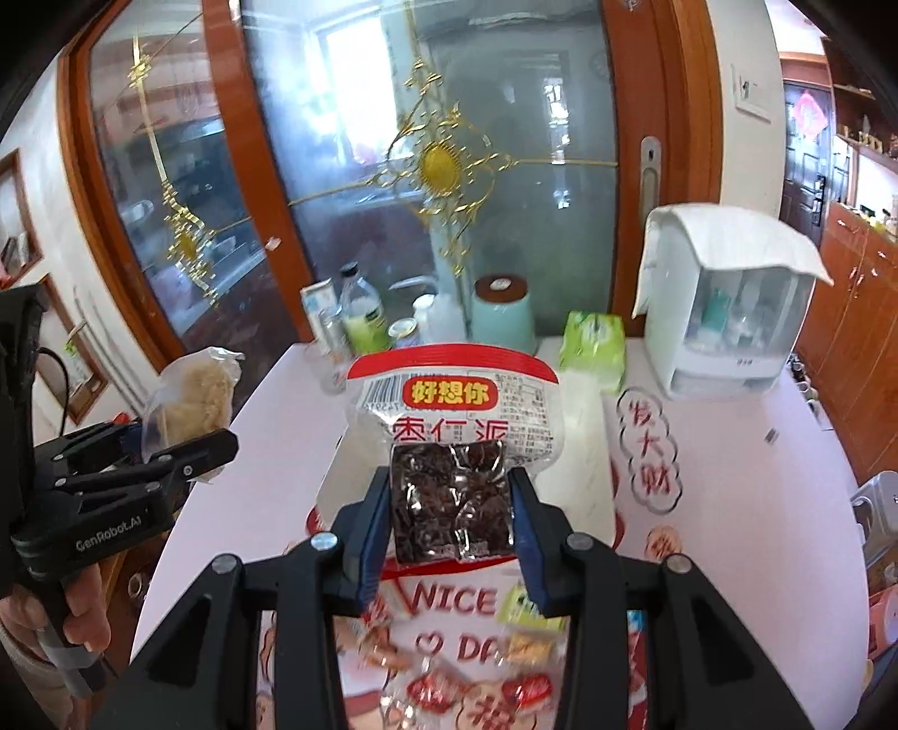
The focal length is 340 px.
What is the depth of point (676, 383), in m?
0.444
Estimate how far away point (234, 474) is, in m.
0.494
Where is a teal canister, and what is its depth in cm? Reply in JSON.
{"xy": [500, 302], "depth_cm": 50.8}
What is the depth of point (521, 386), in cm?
12.7
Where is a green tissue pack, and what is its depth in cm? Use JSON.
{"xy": [594, 346], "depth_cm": 48.4}
